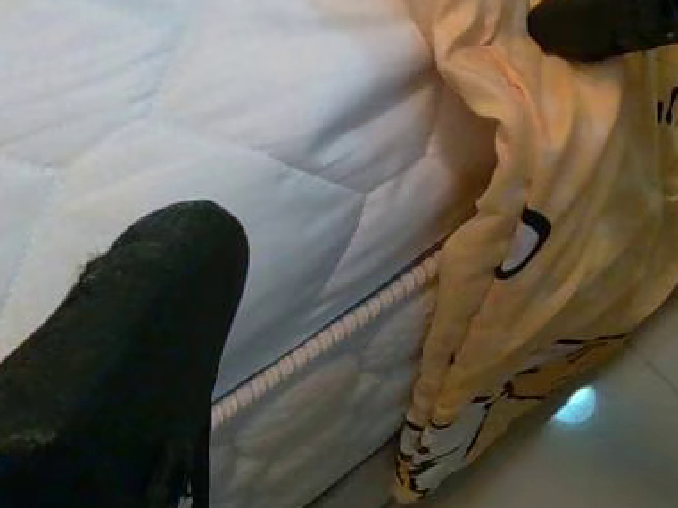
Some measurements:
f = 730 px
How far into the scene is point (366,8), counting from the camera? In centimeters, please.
The depth is 27.2 centimeters.
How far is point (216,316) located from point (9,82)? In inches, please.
Roughly 7.5 inches.
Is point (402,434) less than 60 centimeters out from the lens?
Yes.
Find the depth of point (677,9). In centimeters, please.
About 21.7 centimeters.
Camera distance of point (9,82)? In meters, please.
Around 0.246 meters.
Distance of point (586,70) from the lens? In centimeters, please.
Somewhere near 26.5 centimeters.
